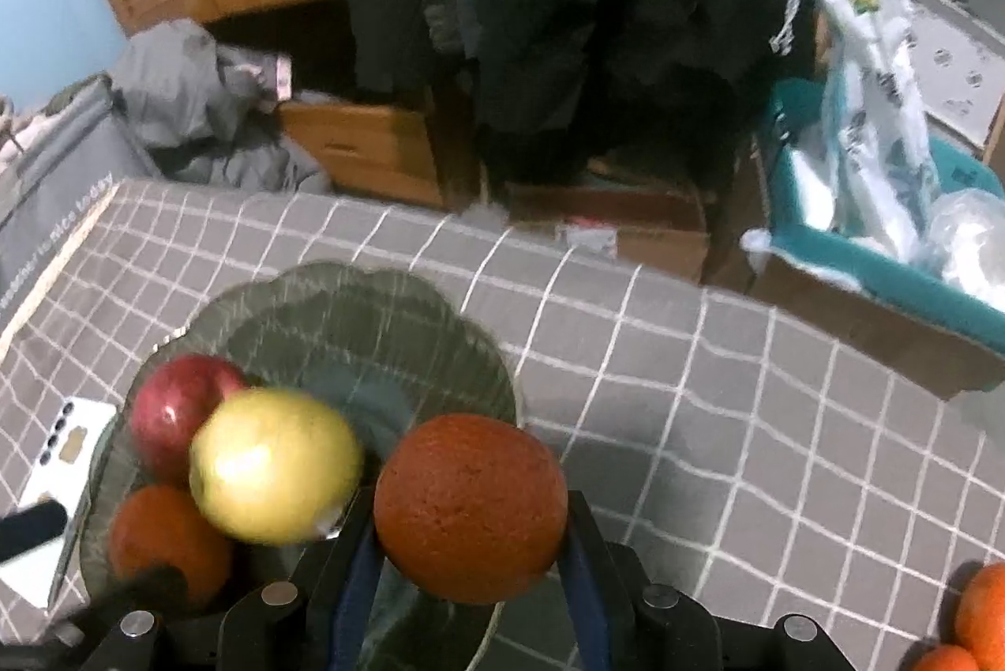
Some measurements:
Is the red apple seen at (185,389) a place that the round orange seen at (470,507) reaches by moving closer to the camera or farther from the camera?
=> farther
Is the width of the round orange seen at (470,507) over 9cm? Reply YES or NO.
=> NO
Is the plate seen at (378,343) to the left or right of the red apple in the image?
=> right
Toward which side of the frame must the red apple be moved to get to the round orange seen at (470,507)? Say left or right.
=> right
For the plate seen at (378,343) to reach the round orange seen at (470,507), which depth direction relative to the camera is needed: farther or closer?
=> closer
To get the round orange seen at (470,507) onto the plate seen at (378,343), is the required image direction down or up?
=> up
